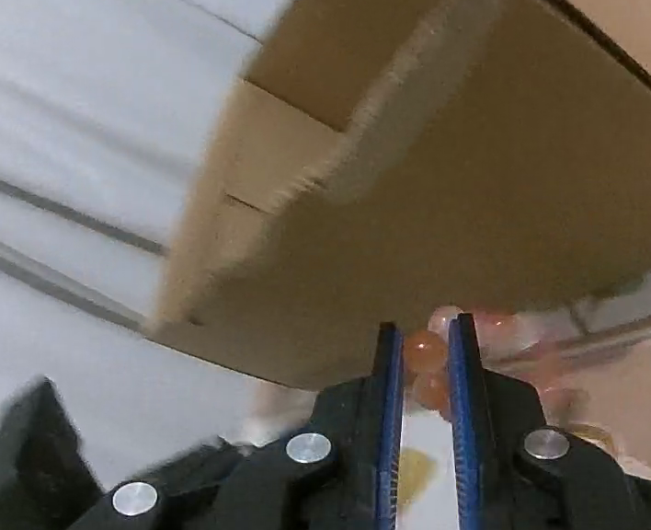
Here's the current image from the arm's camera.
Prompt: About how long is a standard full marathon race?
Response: A standard marathon is about 42.2 kilometres long.

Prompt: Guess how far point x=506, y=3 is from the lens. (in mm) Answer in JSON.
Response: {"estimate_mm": 82}

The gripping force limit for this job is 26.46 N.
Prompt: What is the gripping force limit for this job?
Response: 26.46 N

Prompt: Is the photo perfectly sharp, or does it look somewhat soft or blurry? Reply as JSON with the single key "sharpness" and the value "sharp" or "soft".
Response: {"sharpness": "soft"}

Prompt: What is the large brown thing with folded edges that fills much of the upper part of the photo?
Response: A cardboard box

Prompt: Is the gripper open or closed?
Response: The gripper is partly open, with a gap between its two jaws.

